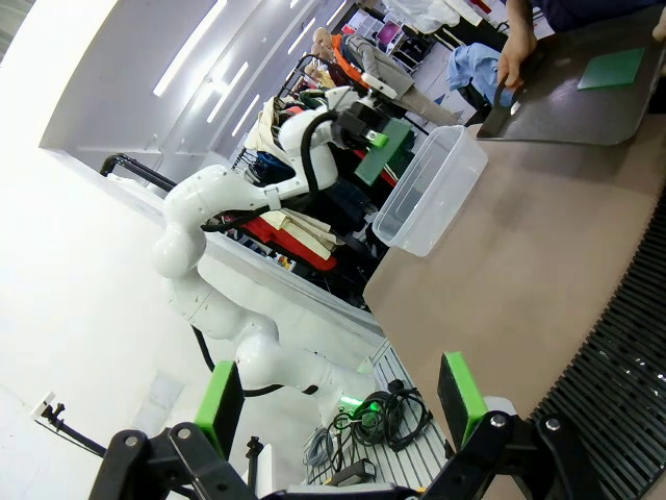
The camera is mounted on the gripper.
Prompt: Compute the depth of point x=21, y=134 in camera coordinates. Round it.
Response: around 155 centimeters

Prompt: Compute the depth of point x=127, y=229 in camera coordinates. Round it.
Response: around 180 centimeters

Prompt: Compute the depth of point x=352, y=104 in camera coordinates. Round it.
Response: around 69 centimeters

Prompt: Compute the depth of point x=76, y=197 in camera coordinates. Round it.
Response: around 171 centimeters

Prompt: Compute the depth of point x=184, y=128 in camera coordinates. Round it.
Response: around 423 centimeters

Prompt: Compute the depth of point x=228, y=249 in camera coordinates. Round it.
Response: around 214 centimeters

